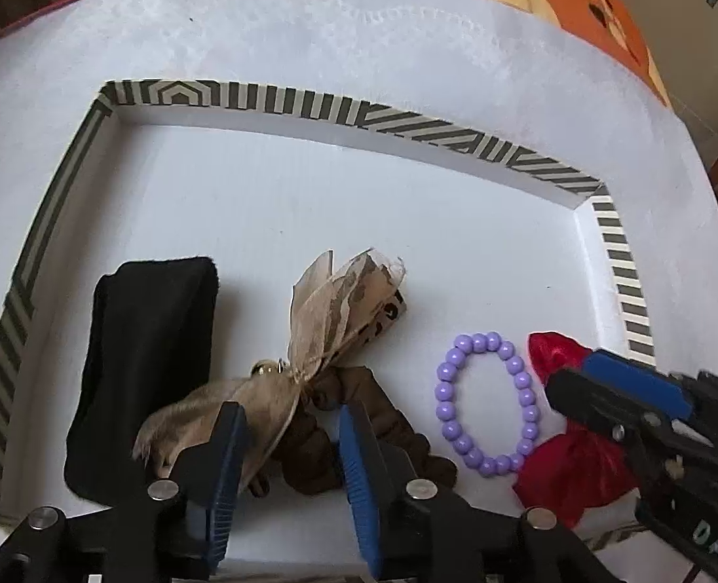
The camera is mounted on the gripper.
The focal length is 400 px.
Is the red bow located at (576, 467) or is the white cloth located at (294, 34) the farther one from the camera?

white cloth

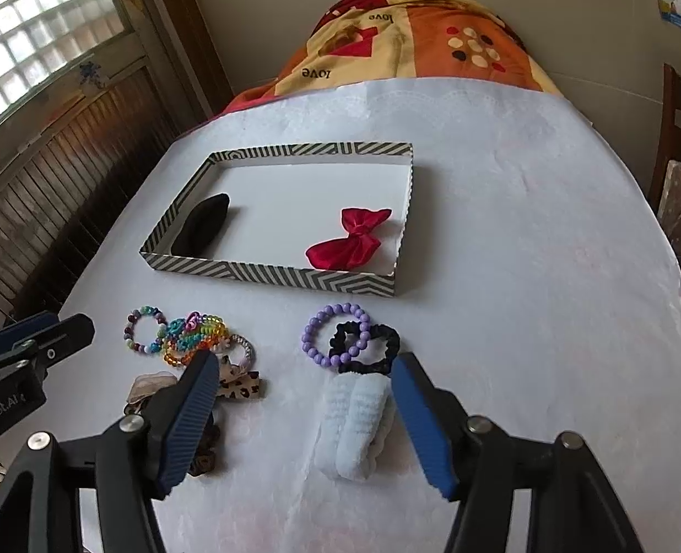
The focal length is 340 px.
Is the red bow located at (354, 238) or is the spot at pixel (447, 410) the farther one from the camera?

red bow located at (354, 238)

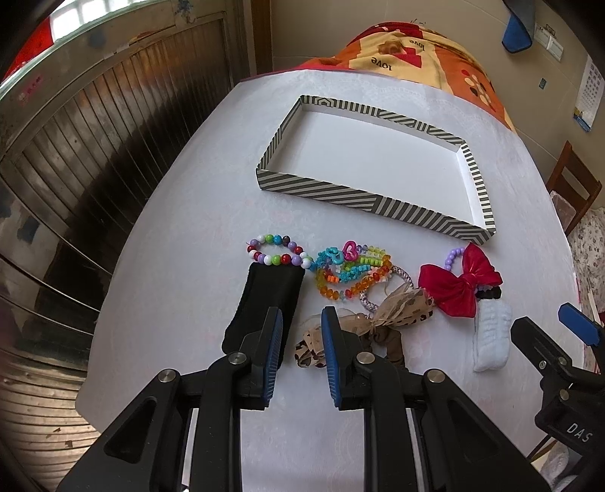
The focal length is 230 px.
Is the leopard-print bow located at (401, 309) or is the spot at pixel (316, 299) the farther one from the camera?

spot at pixel (316, 299)

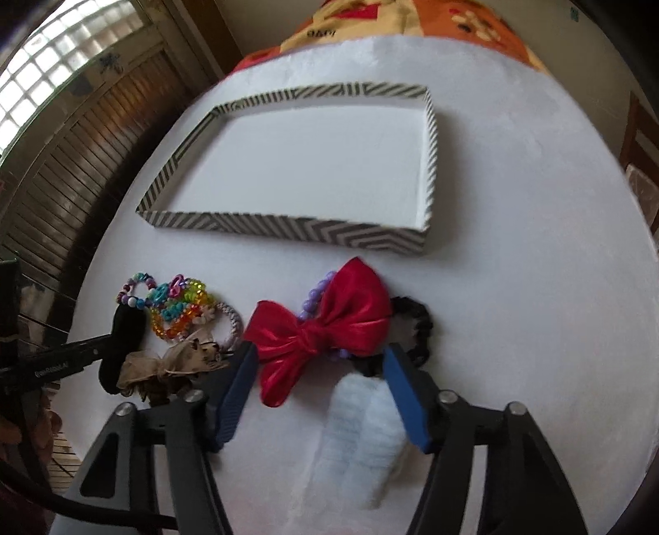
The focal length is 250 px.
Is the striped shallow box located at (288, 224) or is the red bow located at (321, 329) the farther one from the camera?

striped shallow box

